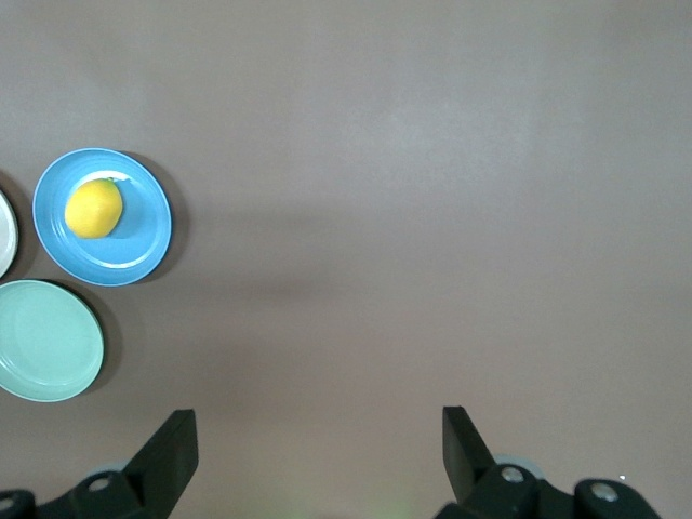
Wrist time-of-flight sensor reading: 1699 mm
Question: In the real world, how wide is the blue plate near [135, 247]? Give it in centimeters.
Answer: 20.2cm.

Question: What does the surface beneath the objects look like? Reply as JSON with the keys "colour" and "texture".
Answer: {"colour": "grey-beige", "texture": "smooth"}

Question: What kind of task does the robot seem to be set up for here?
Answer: It seems to be set up for a tabletop pick-and-place task, such as handling items on or around the dishes.

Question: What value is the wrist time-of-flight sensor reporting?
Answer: The wrist time-of-flight sensor is reporting 1699 mm.

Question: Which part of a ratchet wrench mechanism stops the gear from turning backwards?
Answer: The pawl catches the gear's teeth and stops it from turning backwards.

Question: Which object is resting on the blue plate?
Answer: A yellow lemon is resting on the blue plate.

